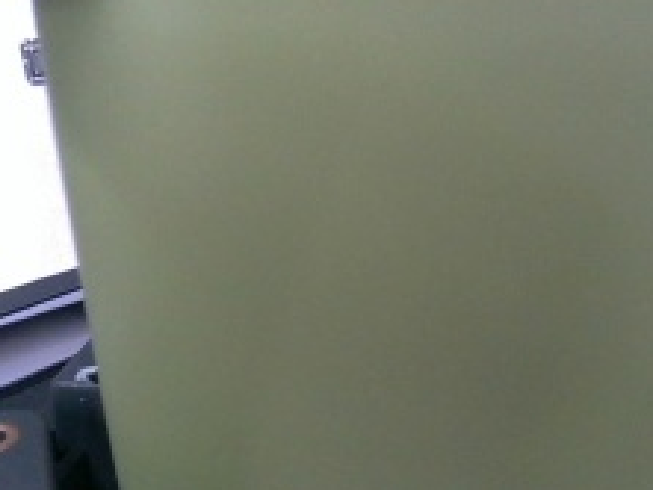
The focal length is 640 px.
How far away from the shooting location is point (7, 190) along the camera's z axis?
160.3cm

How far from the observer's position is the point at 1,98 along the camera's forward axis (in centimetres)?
155.0

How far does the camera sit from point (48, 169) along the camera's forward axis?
1651mm

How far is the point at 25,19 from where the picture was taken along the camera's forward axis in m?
1.555

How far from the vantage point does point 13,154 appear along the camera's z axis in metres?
1.593
